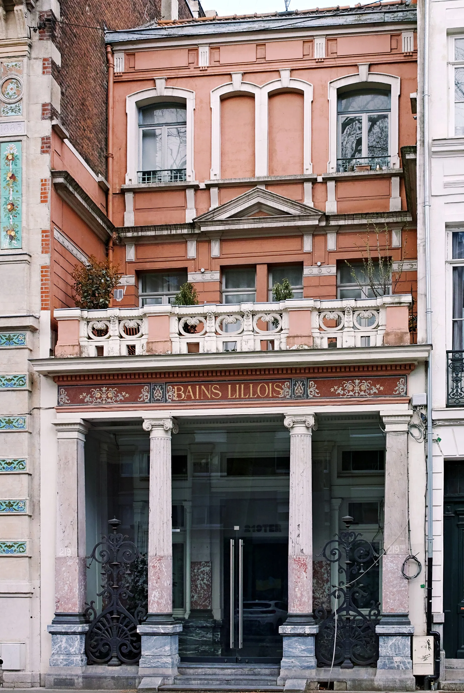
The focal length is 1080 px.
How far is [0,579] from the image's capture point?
59.2 feet

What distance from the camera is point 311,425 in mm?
17765

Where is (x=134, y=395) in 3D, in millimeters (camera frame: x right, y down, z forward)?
(-1647, 834, 18378)

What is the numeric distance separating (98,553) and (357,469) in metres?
4.84

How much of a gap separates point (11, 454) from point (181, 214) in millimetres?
6311

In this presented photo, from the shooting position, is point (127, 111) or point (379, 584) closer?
point (379, 584)

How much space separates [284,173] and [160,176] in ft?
8.49

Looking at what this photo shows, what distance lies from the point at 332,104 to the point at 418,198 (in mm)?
4274

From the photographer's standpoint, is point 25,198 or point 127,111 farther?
point 127,111

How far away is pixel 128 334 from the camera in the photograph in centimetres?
1910

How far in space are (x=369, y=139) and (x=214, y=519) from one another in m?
8.13

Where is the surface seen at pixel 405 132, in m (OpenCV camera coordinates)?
(3.40, -4.21, 21.26)

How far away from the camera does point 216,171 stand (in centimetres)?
2168

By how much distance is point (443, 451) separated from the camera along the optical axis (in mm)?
17289

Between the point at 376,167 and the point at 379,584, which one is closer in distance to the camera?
the point at 379,584

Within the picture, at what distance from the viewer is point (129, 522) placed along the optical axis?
19.7 m

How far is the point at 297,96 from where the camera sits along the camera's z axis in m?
21.8

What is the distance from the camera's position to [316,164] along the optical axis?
21.5m

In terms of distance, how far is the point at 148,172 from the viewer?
875 inches

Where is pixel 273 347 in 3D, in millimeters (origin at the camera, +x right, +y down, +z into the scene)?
(713, 15, 18581)

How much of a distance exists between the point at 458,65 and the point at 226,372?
6.53m
